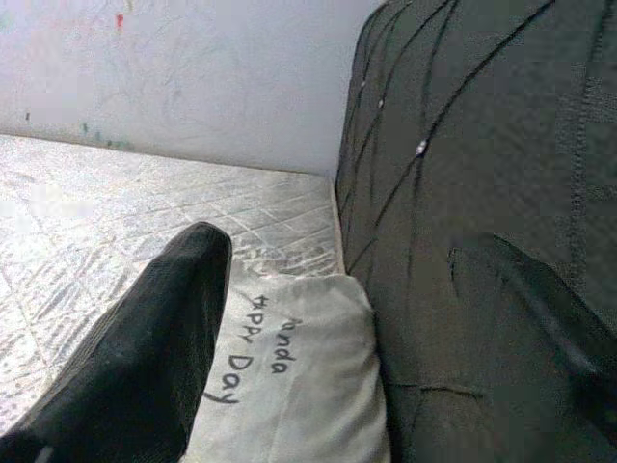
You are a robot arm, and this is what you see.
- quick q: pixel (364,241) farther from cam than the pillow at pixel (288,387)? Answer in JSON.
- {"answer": true}
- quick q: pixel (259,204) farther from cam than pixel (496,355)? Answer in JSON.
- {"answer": true}
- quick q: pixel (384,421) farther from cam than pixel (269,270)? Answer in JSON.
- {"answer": false}
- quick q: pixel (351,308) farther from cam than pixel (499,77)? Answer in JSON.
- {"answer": true}
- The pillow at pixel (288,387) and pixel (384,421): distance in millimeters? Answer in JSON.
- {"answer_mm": 105}
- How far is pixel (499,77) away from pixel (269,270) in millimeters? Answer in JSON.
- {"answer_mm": 593}
